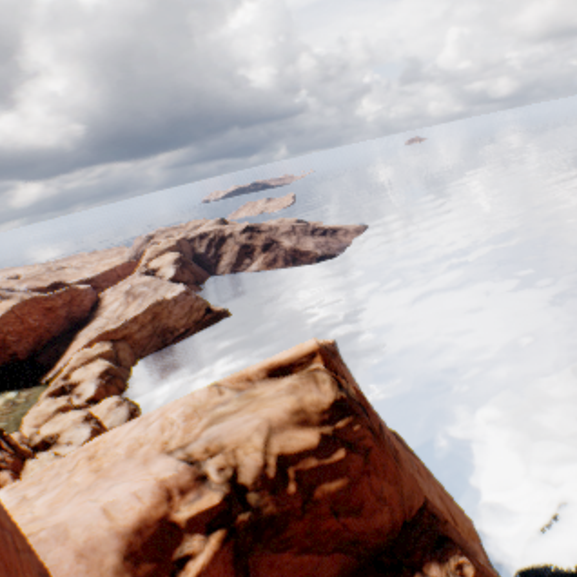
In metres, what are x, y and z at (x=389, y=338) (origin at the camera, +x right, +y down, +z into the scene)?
(12.95, 5.81, 73.51)

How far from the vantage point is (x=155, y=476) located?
732 inches

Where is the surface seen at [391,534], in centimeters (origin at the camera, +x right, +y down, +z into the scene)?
(334, 736, 1931)

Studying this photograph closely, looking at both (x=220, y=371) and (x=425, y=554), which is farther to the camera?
(x=220, y=371)

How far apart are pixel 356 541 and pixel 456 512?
11051mm

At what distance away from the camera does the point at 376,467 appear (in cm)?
1974

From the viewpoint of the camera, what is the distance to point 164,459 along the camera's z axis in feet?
63.7

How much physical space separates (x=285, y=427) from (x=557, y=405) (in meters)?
38.0

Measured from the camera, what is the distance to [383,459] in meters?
20.2

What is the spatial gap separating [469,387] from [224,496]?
4409 cm

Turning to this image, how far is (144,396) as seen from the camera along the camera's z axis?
258ft

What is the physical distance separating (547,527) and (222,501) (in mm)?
29461

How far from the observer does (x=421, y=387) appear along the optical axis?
5980 centimetres

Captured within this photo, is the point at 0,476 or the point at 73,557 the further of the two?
the point at 0,476

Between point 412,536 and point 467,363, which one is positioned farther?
point 467,363

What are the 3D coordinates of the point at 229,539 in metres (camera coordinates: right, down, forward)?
(-1.31, 6.22, 16.74)

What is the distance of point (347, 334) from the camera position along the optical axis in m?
78.5

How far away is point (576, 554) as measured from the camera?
35894 mm

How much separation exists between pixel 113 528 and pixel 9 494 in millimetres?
6076

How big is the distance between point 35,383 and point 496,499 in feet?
219

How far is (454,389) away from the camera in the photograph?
5754 centimetres

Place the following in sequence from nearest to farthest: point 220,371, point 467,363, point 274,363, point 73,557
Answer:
point 73,557 → point 274,363 → point 467,363 → point 220,371

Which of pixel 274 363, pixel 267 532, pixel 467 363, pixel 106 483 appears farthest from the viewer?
pixel 467 363
